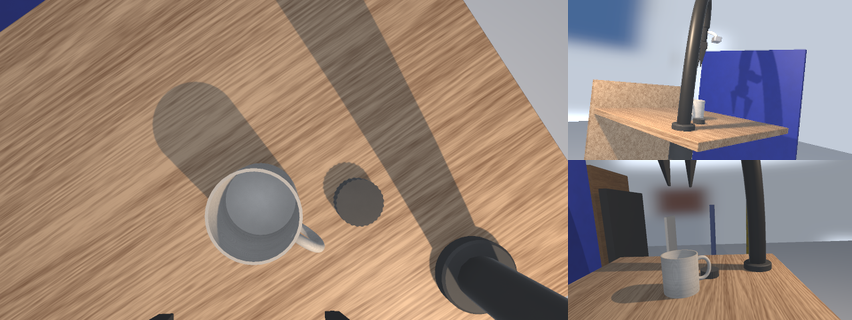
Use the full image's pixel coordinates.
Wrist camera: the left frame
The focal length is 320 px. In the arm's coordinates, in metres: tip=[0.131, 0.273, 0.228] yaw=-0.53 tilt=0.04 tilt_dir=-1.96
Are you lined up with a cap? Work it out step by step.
Cap: at (358, 201)
Going straight down, the gripper lands at: (271, 205)
Gap right in the image ~ 0.102 m
Gap up in the image ~ 0.005 m
Image right, in the arm's axes = (cos(yaw), sin(yaw)) = (cos(-0.53), sin(-0.53)) = (0.863, -0.506)
Image up, in the arm's axes = (-sin(yaw), cos(yaw)) = (0.506, 0.863)
Move = gap right * image right + gap up * image up = 0.102 * (0.863, -0.506) + 0.005 * (0.506, 0.863) = (0.091, -0.047) m
New position = tip + move = (0.131, 0.273) + (0.091, -0.047) = (0.222, 0.226) m
Distance to move = sqrt(0.091**2 + (-0.047)**2) = 0.102 m
Lined up (within 0.02 m)? 0.102 >= 0.02, so no
